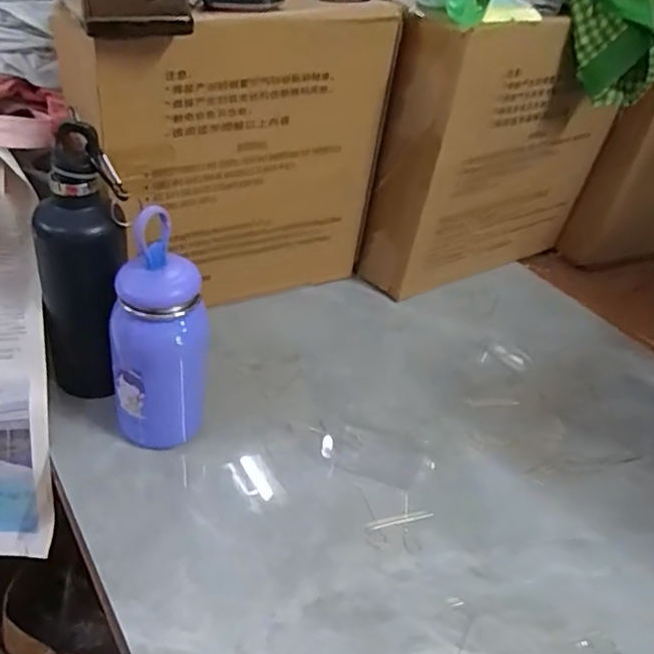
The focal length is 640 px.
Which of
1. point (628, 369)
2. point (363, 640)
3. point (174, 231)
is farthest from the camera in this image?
point (628, 369)

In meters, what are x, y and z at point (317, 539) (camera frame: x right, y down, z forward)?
(-0.008, 0.158, 0.464)

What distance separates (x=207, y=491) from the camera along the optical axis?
0.483 meters

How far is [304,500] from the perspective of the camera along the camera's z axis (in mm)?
494

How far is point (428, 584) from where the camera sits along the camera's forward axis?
17.86 inches

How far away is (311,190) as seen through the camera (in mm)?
670

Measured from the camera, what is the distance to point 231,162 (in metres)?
0.598

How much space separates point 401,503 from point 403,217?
315mm

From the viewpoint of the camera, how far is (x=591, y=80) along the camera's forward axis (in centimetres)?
68.2

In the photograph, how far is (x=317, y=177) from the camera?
66.5cm

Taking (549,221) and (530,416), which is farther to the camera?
(549,221)

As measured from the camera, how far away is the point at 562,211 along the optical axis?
86.4 cm

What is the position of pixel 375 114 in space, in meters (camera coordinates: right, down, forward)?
(0.043, -0.204, 0.656)

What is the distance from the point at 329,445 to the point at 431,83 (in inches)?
13.45

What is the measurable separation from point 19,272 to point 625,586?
1.757 ft

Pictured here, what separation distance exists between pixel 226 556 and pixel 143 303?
0.190 m

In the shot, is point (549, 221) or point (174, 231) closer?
point (174, 231)

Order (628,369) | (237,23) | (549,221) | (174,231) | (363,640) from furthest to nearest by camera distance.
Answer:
(549,221)
(628,369)
(174,231)
(237,23)
(363,640)

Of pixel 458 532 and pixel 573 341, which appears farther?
pixel 573 341

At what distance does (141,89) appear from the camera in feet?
1.692

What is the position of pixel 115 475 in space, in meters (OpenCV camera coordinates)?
(-0.167, 0.117, 0.477)

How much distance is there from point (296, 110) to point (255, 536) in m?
0.382

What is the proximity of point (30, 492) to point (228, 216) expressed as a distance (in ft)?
1.048
